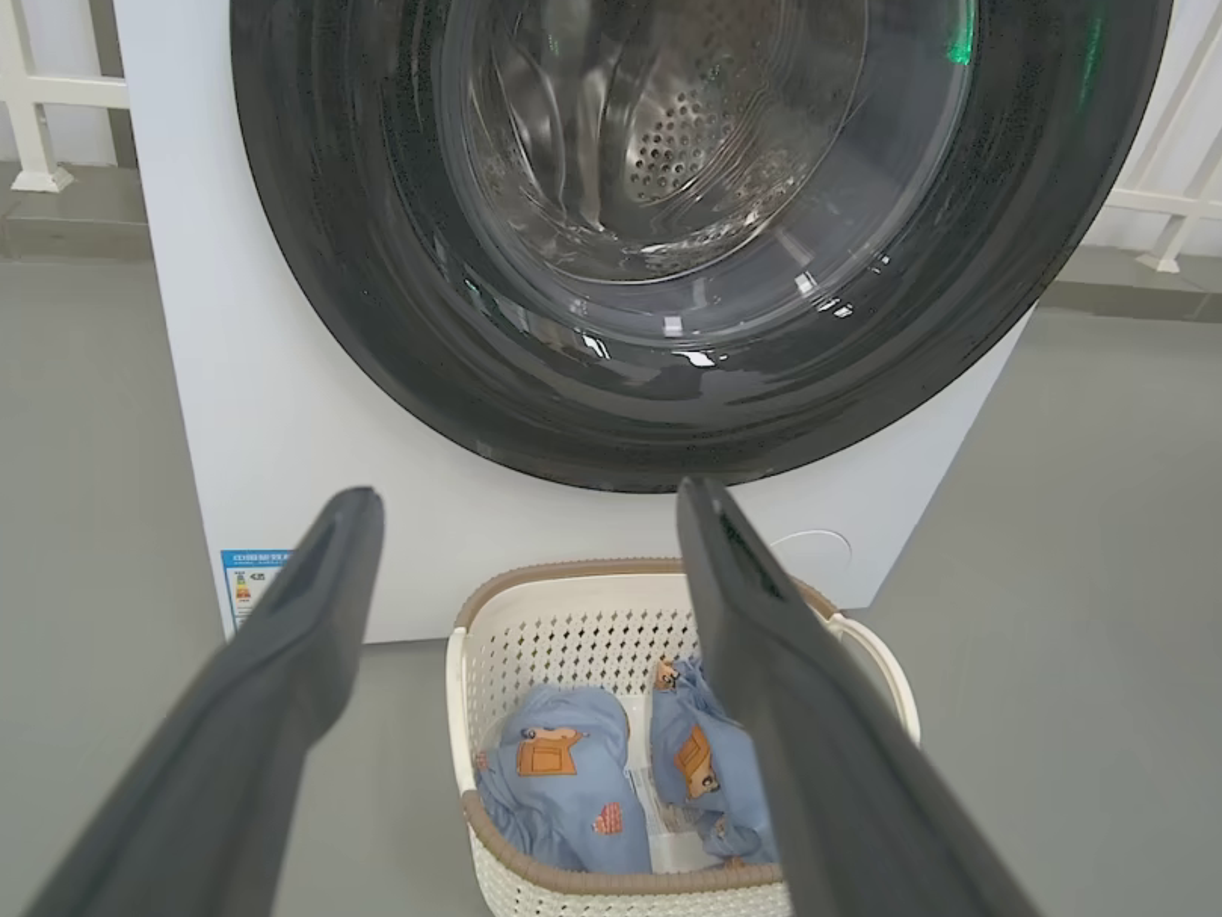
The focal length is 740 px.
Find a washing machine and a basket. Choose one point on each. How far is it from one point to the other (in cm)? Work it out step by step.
Washing machine: at (636, 129), depth ≈ 45.1 cm
Basket: at (570, 623), depth ≈ 55.3 cm
Difference across the image ≈ 33.7 cm
Depth difference = 55.3 − 45.1 = 10.2 cm
Distance = √(difference across the image² + depth difference²) = √(33.7² + 10.2²) = 35.2 cm
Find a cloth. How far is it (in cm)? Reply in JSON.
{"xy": [556, 789], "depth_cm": 46.3}
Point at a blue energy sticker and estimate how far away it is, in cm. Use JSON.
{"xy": [246, 559], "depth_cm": 50.8}
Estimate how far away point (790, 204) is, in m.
0.485
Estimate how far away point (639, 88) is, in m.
0.436
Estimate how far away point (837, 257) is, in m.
0.480
